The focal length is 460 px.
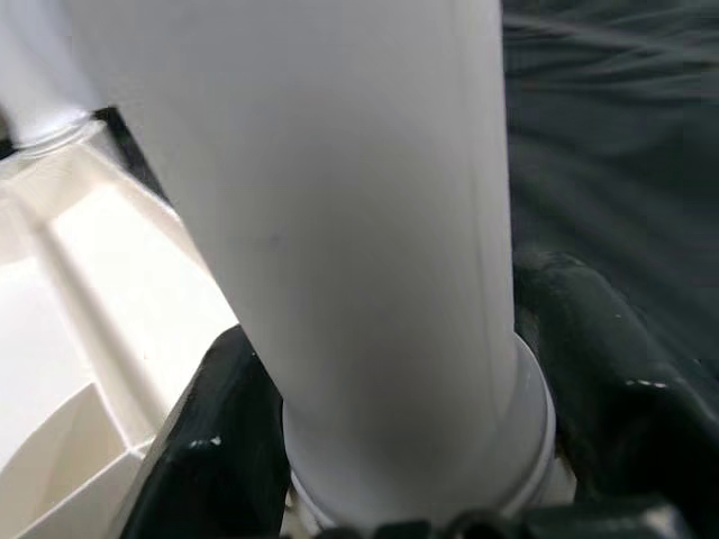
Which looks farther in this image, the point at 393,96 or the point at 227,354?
the point at 227,354

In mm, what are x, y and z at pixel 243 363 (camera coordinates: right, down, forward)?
(-17, 14, 66)

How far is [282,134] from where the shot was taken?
0.046 m

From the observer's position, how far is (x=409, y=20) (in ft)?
0.140

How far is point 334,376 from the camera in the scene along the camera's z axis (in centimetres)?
5.4

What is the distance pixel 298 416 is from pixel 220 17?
0.048m

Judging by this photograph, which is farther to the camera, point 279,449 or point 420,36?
point 279,449

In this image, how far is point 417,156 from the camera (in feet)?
0.161

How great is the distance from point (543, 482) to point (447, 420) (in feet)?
0.061

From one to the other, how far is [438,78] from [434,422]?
0.131 ft

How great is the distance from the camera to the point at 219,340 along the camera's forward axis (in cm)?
7.4

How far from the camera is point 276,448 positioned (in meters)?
0.067

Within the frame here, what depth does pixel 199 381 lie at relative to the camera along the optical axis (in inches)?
2.62

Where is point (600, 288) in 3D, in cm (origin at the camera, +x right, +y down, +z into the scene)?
(3.4, 0.3, 6.5)

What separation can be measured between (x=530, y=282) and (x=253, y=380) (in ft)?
0.146

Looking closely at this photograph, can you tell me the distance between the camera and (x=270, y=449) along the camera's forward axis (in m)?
0.065

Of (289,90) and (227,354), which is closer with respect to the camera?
(289,90)

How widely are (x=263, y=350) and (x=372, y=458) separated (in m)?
0.020

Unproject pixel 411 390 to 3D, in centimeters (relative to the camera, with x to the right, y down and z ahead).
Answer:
(0.6, 1.5, 5.4)

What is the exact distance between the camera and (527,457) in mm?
61
